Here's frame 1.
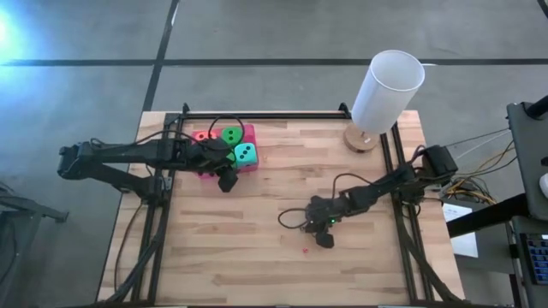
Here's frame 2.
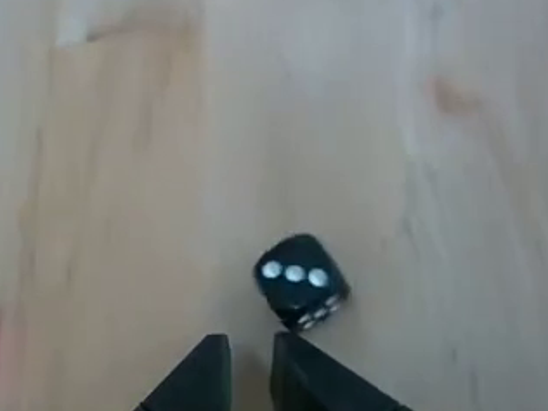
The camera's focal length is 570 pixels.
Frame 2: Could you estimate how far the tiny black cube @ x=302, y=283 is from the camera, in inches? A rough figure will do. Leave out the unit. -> 4
